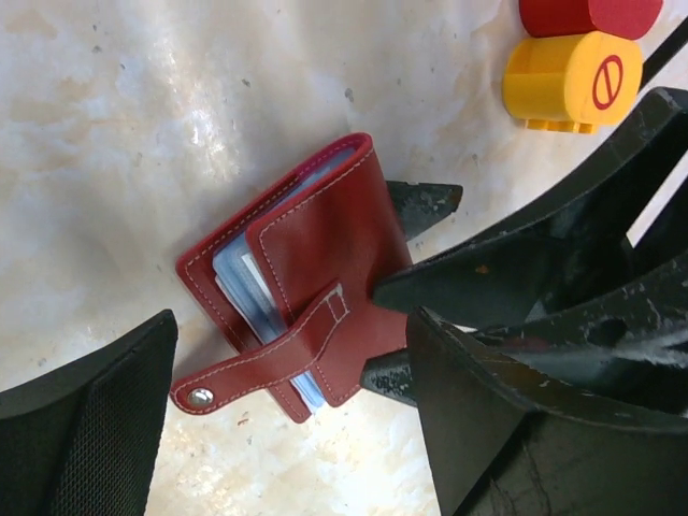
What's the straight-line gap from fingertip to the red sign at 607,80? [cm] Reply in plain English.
Right now, the red sign at 607,80 is 18.8 centimetres from the gripper tips.
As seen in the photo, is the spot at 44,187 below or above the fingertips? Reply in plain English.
In the photo, the spot at 44,187 is above the fingertips.
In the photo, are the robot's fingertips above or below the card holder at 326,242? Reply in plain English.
In the photo, the robot's fingertips are below the card holder at 326,242.
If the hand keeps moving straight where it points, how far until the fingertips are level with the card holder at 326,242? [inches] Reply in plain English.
The forward offset of the card holder at 326,242 from the gripper's fingertips along the gripper's pointing direction is 1.3 inches.
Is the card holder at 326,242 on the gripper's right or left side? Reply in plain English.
Compared with the jaws, the card holder at 326,242 is off to the right.
